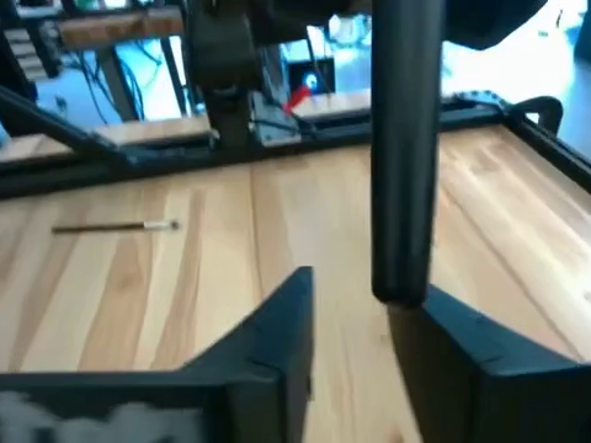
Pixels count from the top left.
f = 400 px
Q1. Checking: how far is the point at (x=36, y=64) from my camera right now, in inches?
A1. 58.1 inches

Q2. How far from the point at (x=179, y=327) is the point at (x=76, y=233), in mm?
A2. 195 millimetres

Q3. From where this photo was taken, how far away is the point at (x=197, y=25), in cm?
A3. 41.2 centimetres

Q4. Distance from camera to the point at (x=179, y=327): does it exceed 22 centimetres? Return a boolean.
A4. true

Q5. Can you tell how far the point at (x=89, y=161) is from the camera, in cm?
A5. 52.4 centimetres

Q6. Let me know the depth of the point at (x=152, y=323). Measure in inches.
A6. 13.2 inches

